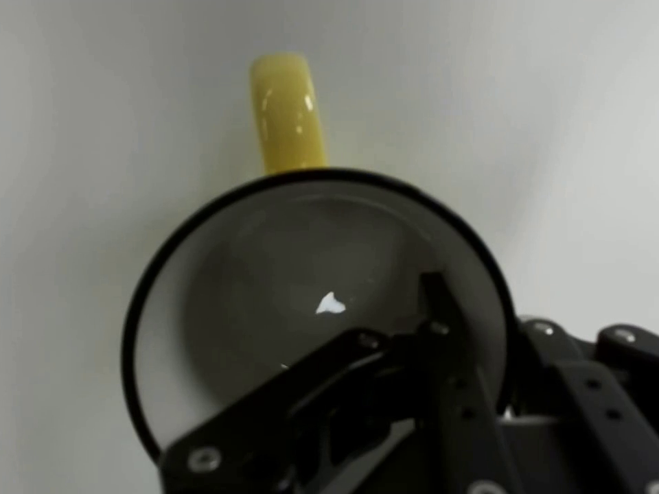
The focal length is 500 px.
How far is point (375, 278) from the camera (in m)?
0.186
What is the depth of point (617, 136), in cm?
20.4
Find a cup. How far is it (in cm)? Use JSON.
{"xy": [294, 261], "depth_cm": 18.4}
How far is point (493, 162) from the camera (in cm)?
20.1
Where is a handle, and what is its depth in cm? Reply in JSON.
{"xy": [282, 88], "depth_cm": 17.5}
